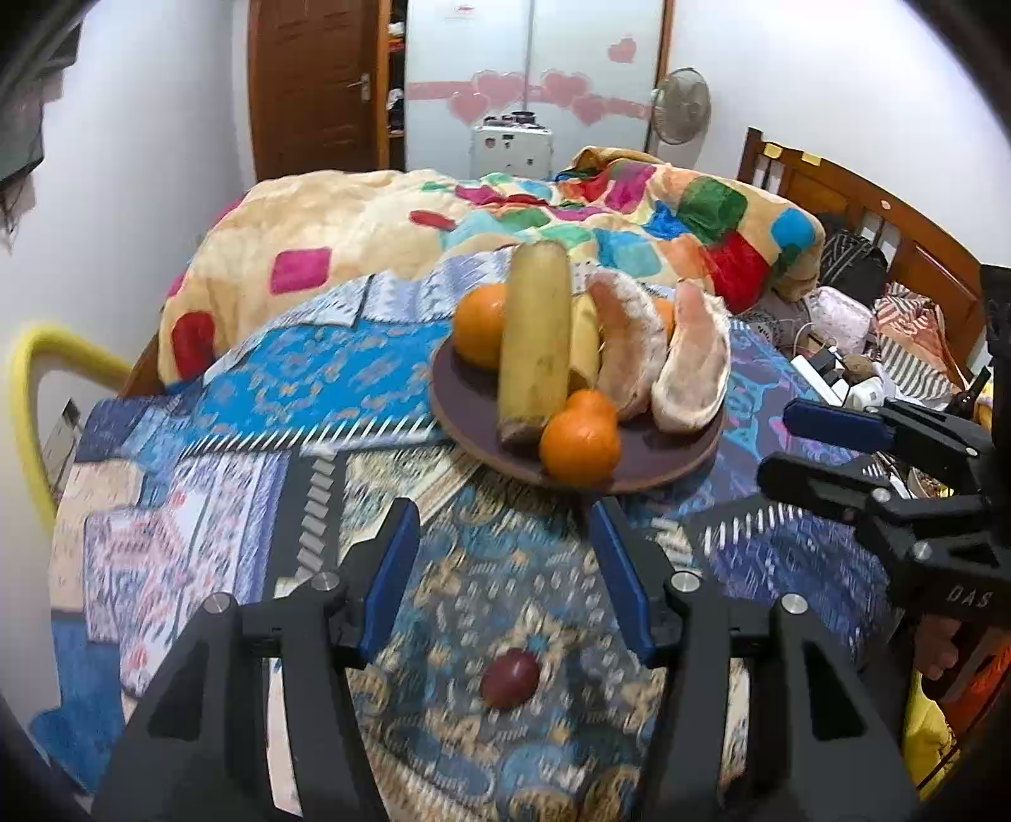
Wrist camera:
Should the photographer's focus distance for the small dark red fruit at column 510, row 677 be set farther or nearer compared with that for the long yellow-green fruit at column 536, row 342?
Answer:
Nearer
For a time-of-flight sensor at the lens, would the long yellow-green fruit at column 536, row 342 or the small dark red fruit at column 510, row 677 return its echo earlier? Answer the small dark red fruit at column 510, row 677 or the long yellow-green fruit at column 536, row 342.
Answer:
The small dark red fruit
